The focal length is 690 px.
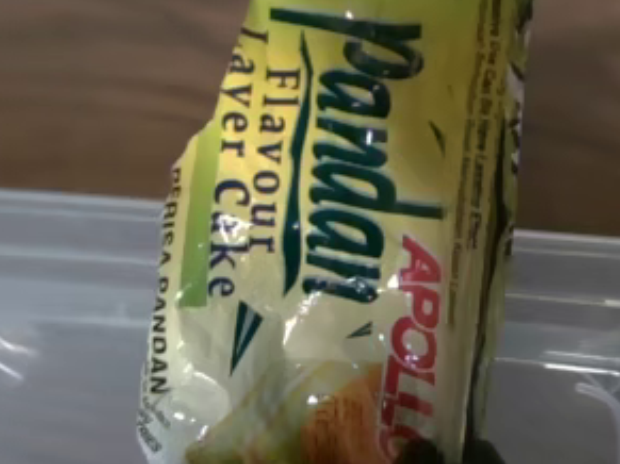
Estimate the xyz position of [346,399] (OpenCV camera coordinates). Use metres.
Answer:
(0.005, 0.021, 0.088)

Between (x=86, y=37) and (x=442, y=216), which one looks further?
(x=86, y=37)

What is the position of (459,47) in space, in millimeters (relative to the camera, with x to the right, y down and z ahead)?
(18, -23, 84)

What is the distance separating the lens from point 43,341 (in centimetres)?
28.4

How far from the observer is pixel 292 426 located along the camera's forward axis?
9.0 centimetres

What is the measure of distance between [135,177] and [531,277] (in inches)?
6.63

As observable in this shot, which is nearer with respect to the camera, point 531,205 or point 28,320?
point 531,205

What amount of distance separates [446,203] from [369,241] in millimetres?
11

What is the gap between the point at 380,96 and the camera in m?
0.085

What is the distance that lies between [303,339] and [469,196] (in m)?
0.027

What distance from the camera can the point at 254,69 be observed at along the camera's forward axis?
0.089m

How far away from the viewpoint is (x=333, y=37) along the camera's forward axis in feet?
0.283

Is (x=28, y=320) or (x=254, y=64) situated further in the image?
(x=28, y=320)

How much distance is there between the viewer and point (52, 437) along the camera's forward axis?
26.8 centimetres

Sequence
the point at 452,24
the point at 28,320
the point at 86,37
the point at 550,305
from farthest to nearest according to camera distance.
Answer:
the point at 86,37 > the point at 28,320 > the point at 550,305 > the point at 452,24

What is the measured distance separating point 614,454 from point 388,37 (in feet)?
0.635

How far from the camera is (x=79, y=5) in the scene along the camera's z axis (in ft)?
1.153

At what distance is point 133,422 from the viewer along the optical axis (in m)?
0.265

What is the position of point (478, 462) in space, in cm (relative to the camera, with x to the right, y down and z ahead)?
(2.0, 2.8, 8.1)

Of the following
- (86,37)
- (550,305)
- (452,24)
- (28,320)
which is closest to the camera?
(452,24)

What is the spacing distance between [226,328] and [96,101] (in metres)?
0.259

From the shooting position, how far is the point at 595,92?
280mm

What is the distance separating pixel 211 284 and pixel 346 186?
0.069ft
